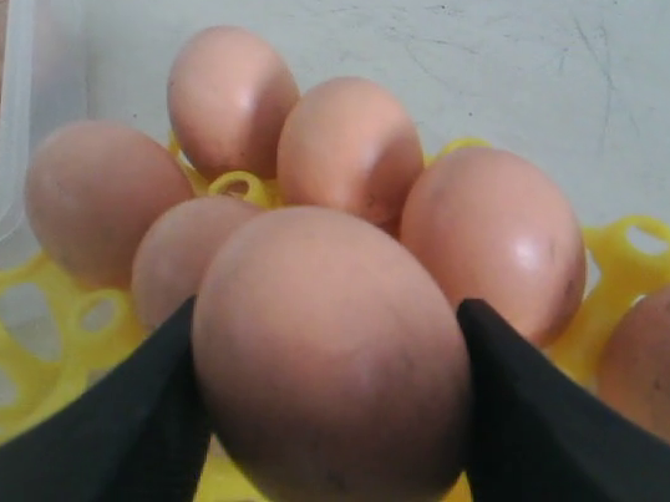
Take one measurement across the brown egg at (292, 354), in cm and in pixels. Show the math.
True span ≈ 4.0 cm
Edge pixels: (194, 354), (466, 354)
Span in pixels = 466 - 194 = 272 px
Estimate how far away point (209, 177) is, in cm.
19.3
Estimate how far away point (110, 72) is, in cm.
30.0
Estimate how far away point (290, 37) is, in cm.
29.5
